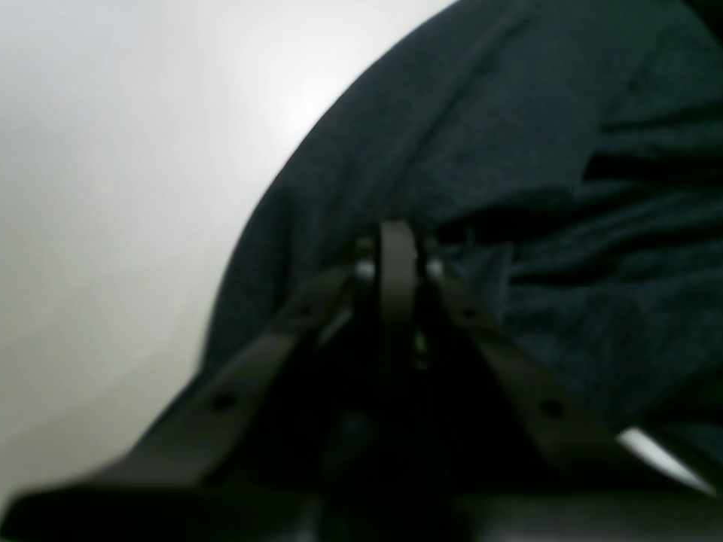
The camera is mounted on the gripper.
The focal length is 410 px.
Input: How far do you reckon pixel (570,315) is from pixel (269,367)? (in millimeters) Leave out the unit.
Output: 105
Input: Not the pixel distance, the real one: how far is pixel (150,361) from pixel (599,348)? (in millimeters) Leave out the unit.
Output: 138
Input: what is distance between pixel (85,314) and pixel (50,355)
(in millimeters) Leave out the unit.
Output: 13
Input: which one is more distant pixel (269,367) or pixel (85,314)
Output: pixel (85,314)
Input: is pixel (50,355) more distant from the lens than pixel (570,315)
(Y/N)
Output: N
Input: depth from camera for pixel (150,361)
(in millimeters) Leave out the unit.
Output: 115
Input: What depth would a depth sensor at the camera report for pixel (159,362)? (in millimeters) Leave out the unit.
Output: 115
